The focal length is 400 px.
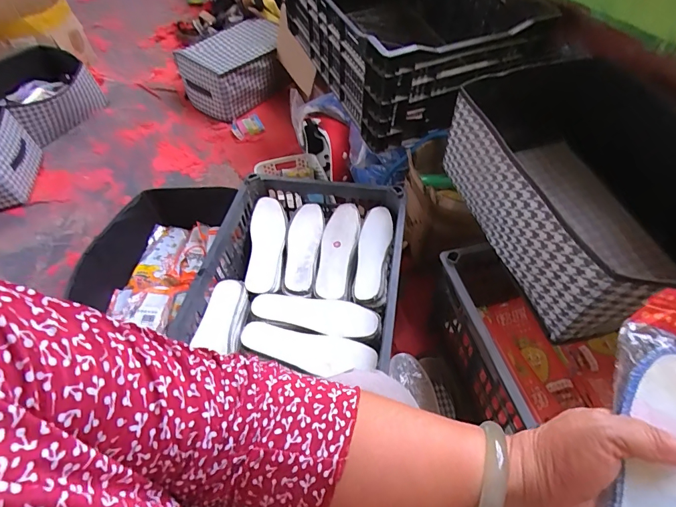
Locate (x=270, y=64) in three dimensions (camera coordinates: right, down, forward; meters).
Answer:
(-0.248, -0.690, 1.466)

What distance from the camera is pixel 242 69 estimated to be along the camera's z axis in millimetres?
1433

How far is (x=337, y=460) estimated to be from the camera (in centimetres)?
26.5

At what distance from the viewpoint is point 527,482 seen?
25.1 centimetres

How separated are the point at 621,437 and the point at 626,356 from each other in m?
0.059

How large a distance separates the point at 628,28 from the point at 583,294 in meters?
0.583

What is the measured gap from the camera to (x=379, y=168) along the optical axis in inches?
39.33

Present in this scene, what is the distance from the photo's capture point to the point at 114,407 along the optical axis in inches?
8.17

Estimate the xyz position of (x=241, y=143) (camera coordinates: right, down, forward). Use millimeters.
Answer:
(-349, -398, 1451)

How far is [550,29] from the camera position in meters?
0.812

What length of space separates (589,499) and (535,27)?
2.771ft

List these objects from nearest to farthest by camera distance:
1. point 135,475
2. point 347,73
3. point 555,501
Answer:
point 135,475
point 555,501
point 347,73

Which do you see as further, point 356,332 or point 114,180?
point 114,180

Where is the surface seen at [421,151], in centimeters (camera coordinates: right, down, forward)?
(18.7, -22.9, 90.1)

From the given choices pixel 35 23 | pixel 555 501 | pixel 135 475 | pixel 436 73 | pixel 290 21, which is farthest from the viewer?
pixel 35 23

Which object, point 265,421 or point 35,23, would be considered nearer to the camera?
point 265,421

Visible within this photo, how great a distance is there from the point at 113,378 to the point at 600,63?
830mm

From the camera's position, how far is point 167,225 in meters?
1.089

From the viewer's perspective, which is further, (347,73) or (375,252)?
(347,73)

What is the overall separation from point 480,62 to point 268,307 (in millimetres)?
639

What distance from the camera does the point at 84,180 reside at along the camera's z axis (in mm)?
1388

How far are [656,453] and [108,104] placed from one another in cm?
210.6

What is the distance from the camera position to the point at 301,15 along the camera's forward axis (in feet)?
3.506
